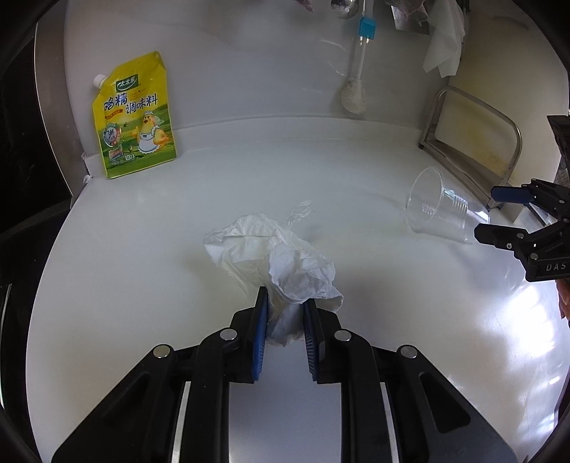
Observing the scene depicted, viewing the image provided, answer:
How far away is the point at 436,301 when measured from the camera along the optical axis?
151 mm

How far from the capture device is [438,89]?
28.9 cm

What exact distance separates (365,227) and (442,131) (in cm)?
34.1

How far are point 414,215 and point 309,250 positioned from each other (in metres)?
0.159

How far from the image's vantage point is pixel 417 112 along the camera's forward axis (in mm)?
338

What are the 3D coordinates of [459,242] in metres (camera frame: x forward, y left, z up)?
(0.202, -0.211, -0.005)

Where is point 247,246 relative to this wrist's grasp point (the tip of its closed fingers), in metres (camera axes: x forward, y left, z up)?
(-0.001, 0.022, 0.030)

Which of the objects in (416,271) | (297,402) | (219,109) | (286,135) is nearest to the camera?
(297,402)

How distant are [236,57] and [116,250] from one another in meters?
0.287

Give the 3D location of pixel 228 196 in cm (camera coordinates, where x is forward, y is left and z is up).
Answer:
(22.7, 6.0, 4.5)

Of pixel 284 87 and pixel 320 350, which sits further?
pixel 284 87

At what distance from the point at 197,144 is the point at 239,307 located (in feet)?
0.854

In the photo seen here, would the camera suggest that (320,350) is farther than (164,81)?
No

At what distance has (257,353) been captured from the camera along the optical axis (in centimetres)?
7.6

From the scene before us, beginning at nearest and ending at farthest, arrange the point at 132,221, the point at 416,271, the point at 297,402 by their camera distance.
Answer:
the point at 297,402 → the point at 416,271 → the point at 132,221

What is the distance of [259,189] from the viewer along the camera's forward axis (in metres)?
0.238

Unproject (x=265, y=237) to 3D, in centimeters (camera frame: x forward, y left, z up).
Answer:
(12.9, 1.2, 0.0)

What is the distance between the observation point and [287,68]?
251 mm

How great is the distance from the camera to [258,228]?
135 millimetres

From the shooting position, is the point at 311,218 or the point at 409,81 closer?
the point at 311,218

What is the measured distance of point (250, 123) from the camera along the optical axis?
0.299 meters

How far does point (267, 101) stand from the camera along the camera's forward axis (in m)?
0.285

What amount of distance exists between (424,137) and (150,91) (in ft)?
1.692

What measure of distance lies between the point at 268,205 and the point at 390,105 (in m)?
0.326

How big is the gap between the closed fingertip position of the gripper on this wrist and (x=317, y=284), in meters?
0.028

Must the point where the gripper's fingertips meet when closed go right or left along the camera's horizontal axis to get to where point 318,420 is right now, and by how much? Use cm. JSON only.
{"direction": "right", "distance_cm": 2.0}

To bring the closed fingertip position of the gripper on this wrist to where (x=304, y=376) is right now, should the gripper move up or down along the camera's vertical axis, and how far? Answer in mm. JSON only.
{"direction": "down", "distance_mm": 51}
